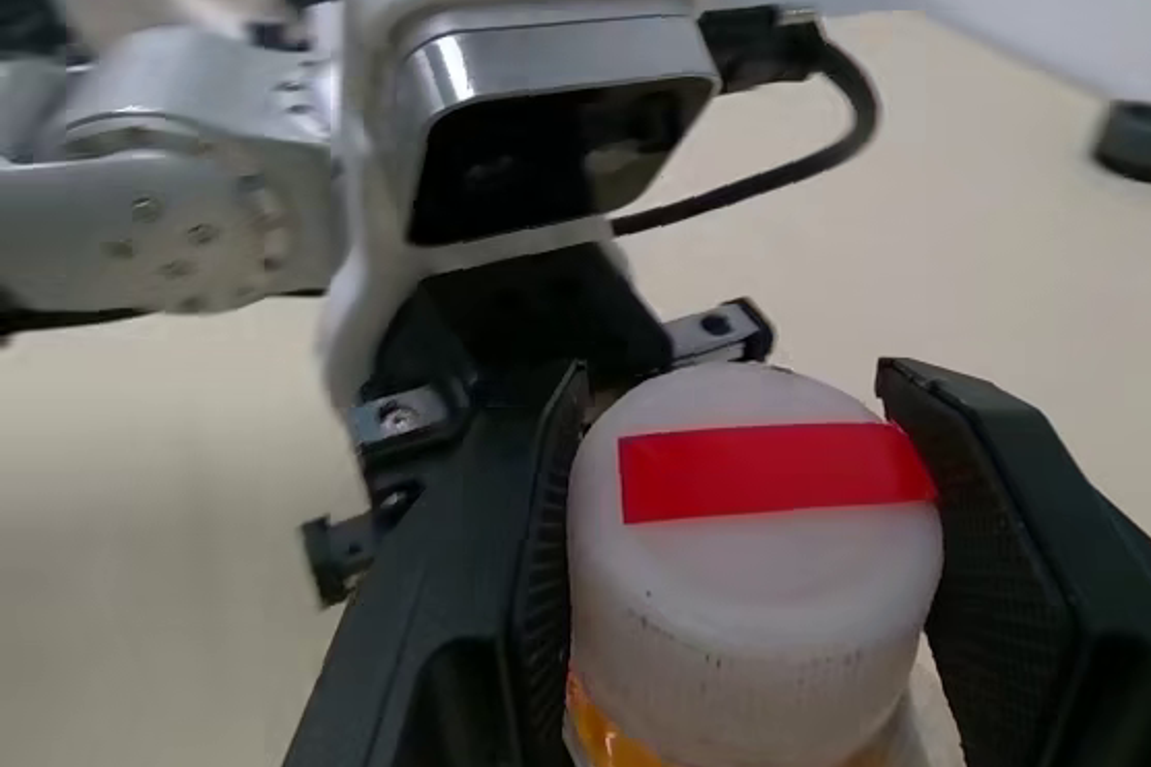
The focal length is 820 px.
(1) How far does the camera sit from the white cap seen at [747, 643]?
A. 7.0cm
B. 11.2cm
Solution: A
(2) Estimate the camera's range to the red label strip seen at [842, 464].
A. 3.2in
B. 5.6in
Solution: A
